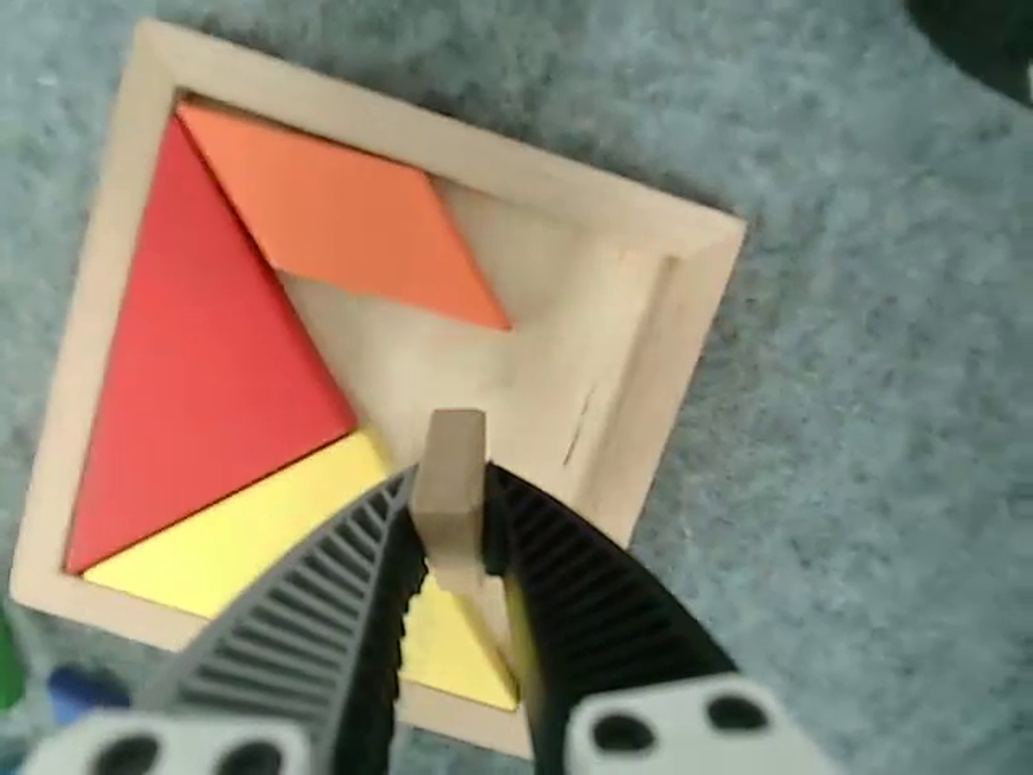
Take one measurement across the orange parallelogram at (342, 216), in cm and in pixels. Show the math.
True span ≈ 2.5 cm
Edge pixels: (323, 280), (362, 152)
Span in pixels = √((362 − 323)² + (280 − 152)²) = 134 px
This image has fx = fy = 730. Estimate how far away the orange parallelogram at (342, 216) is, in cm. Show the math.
Depth = focal length × true span ÷ span in pixels = 730 × 2.5 ÷ 134 = 13.6 cm
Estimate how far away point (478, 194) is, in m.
0.146
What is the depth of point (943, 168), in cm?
14.4
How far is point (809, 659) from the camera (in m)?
0.163
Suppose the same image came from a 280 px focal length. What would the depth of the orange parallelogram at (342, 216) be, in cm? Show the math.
Depth = focal length × true span ÷ span in pixels = 280 × 2.5 ÷ 134 = 5.2 cm
